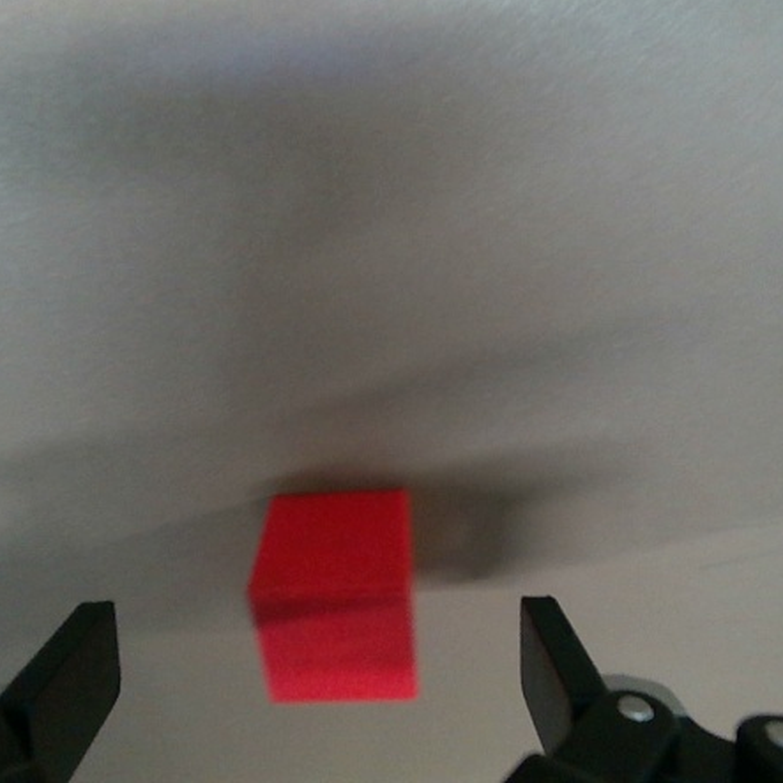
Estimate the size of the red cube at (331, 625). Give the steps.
Real span ≈ 4.8 cm
Opposite edges: (326, 494), (334, 701)
Apparent span = √((334 - 326)² + (701 - 494)²) = 207 px
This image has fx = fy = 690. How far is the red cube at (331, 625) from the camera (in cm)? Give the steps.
Distance = focal length × real span / apparent span = 690 × 4.8 / 207 = 16.0 cm
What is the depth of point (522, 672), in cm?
14.6
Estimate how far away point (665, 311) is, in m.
0.152
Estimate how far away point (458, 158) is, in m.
0.139
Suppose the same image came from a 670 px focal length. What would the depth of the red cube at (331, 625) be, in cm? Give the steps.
Distance = focal length × real span / apparent span = 670 × 4.8 / 207 = 15.5 cm
